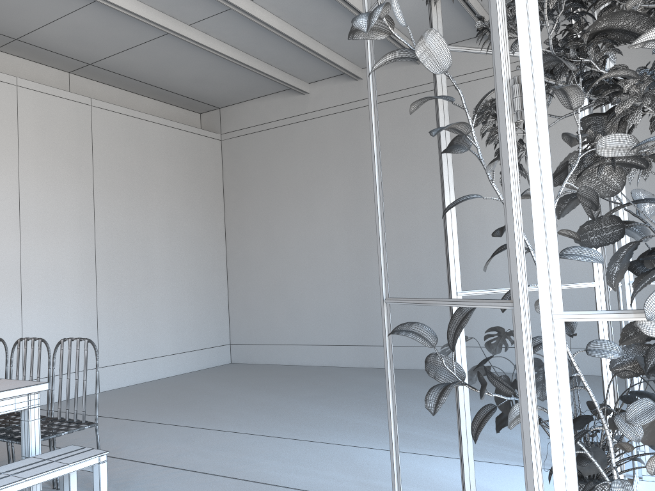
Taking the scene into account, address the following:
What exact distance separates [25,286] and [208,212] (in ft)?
10.8

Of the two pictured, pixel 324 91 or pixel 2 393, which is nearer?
pixel 2 393

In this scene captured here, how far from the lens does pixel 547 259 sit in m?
1.30

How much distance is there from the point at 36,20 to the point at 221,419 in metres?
4.80

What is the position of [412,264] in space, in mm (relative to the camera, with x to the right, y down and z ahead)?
(1162, 268, 7780)

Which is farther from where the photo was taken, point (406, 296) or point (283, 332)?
point (283, 332)

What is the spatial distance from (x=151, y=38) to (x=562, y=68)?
5.86m

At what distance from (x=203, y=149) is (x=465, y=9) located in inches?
188

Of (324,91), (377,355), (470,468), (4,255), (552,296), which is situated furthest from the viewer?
(324,91)

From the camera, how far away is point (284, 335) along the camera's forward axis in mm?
8880

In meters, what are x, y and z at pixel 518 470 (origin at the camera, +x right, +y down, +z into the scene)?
(1.20, 1.41, 3.55)

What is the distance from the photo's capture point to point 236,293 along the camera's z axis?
941 cm

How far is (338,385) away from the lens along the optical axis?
682cm

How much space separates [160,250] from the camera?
8.34m

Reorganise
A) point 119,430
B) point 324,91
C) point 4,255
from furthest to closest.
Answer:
point 324,91, point 4,255, point 119,430

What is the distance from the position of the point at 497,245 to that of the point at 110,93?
5930mm

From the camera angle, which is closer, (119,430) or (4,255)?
(119,430)

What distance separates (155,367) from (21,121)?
3.68 metres

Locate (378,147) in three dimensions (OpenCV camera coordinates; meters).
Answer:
(0.19, -0.37, 2.13)

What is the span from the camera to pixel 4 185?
647 centimetres

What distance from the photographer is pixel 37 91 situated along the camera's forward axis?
6905 millimetres

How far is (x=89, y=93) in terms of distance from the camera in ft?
26.5

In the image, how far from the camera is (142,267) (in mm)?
8038
